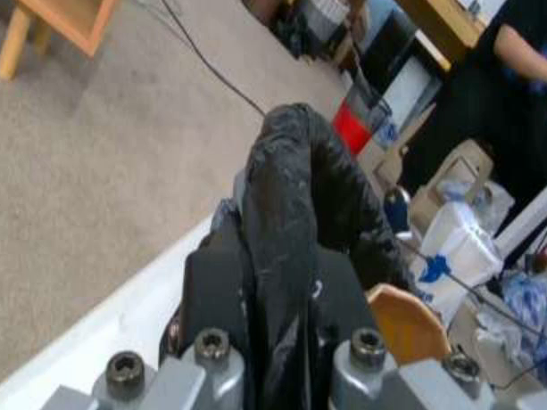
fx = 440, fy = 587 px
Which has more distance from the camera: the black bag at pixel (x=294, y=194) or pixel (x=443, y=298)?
pixel (x=443, y=298)

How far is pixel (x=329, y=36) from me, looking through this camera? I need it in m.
3.082

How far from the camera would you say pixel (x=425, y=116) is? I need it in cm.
231.6

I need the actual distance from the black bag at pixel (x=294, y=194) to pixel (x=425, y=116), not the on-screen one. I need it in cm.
234.8

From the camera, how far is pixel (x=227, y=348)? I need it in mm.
84

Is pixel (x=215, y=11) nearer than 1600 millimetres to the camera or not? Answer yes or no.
no

